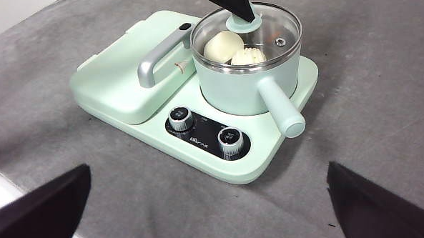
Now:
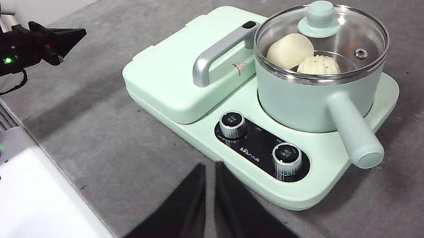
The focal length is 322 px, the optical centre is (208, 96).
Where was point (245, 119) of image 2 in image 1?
[191, 112]
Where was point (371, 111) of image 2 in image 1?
[296, 91]
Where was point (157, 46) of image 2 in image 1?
[100, 55]
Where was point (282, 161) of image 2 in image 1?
[226, 143]
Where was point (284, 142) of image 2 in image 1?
[227, 127]
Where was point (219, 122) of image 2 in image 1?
[169, 118]
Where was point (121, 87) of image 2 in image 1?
[68, 99]
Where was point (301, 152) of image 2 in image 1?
[242, 133]
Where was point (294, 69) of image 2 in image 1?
[229, 62]
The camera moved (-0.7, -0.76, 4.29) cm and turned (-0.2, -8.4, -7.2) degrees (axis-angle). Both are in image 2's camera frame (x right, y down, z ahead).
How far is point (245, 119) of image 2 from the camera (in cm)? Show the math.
Match in image 1: (191, 112)
Lens distortion: small
Corrected for the turn = (191, 112) rotated by (0.2, 8.4, 7.2) degrees = (236, 112)
Parallax in x = 236 − 245 = -9 px, too small to triangulate
Estimated depth ≈ 43.5 cm
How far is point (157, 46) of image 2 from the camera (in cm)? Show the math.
Match in image 1: (100, 55)
Lens distortion: small
Corrected for the turn = (100, 55) rotated by (0.2, 8.4, 7.2) degrees = (156, 45)
Parallax in x = 156 − 157 = -1 px, too small to triangulate
Estimated depth ≈ 54.4 cm
